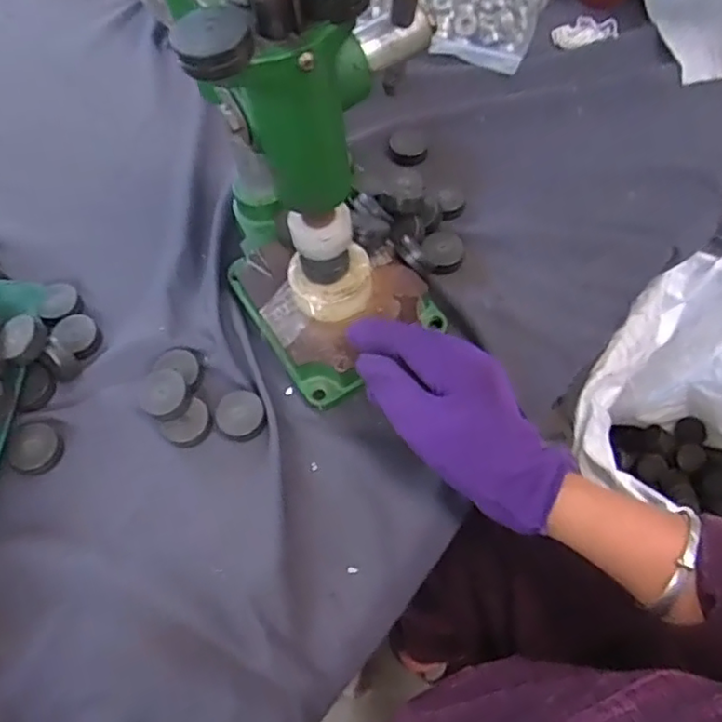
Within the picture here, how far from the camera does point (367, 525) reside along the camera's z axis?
38.5cm

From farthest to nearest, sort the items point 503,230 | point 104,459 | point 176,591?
1. point 503,230
2. point 104,459
3. point 176,591

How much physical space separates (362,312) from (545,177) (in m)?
0.209

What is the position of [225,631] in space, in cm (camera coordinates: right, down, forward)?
(-7.8, 15.6, 35.6)

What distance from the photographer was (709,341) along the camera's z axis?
2.016 ft

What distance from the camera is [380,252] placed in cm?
45.1

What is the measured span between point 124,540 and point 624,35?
2.005 ft

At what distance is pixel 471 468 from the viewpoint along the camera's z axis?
0.352 metres

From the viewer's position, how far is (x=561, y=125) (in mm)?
544

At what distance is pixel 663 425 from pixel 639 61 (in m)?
0.413

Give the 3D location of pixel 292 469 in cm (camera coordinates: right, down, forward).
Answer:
(-4.5, 7.2, 40.9)

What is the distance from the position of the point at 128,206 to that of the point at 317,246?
238 millimetres

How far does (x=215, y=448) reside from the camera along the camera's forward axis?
41.3 centimetres

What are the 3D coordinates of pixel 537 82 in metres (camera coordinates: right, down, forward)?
(0.162, -0.257, 0.568)

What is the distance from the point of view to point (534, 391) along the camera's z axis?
42.1 cm

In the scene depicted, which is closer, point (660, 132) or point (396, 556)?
point (396, 556)

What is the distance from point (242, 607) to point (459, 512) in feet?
0.472

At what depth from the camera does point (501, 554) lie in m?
0.417

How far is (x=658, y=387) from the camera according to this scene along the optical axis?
66.3 cm

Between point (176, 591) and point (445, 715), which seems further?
point (176, 591)

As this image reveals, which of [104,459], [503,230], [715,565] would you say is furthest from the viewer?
[503,230]

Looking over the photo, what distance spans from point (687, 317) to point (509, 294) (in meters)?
0.290

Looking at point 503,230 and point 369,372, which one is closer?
point 369,372
